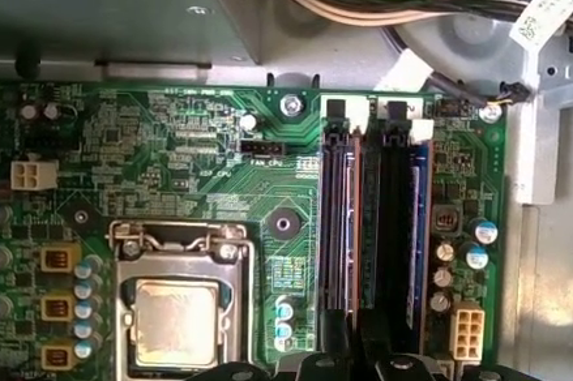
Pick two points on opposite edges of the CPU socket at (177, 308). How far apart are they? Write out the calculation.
Physical size ≈ 4.7 cm
Endpoints: (115, 308), (243, 308)
Size in pixels = 243 − 115 = 128 px
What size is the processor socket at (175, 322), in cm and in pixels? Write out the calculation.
Physical size ≈ 3.2 cm
Endpoints: (175, 281), (175, 367)
Size in pixels = 367 − 281 = 86 px
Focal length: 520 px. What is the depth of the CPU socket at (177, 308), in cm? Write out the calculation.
Depth = focal length × physical size ÷ size in pixels = 520 × 4.7 ÷ 128 = 19.1 cm
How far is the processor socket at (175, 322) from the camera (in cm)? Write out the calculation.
Depth = focal length × physical size ÷ size in pixels = 520 × 3.2 ÷ 86 = 19.3 cm
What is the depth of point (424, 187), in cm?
16.2
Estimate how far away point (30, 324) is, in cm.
19.3
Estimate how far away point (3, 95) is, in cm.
18.7
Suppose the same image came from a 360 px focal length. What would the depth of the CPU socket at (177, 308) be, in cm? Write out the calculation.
Depth = focal length × physical size ÷ size in pixels = 360 × 4.7 ÷ 128 = 13.2 cm
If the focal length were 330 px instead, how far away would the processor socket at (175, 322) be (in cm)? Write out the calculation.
Depth = focal length × physical size ÷ size in pixels = 330 × 3.2 ÷ 86 = 12.3 cm
